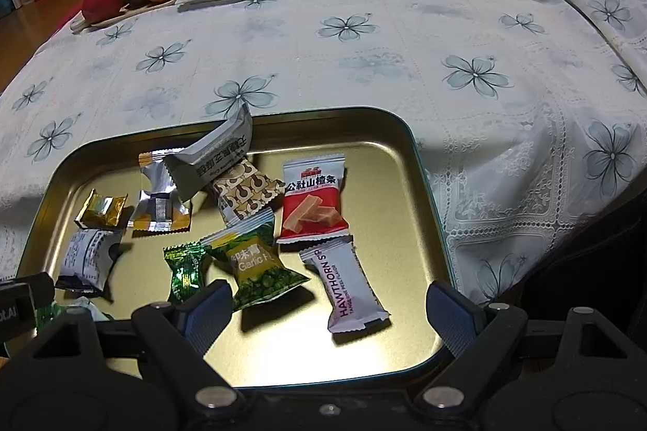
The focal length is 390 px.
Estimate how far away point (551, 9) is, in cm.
50.3
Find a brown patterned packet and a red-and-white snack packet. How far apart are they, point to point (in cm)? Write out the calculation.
Brown patterned packet: at (242, 191), depth ≈ 27.8 cm
Red-and-white snack packet: at (312, 214), depth ≈ 26.4 cm
Difference in the image plane ≈ 5.4 cm
Depth difference = 27.8 - 26.4 = 1.4 cm
Total distance = √(difference in the image plane² + depth difference²) = √(5.4² + 1.4²) = 5.6 cm
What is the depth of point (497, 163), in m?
0.31
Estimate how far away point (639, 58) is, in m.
0.37
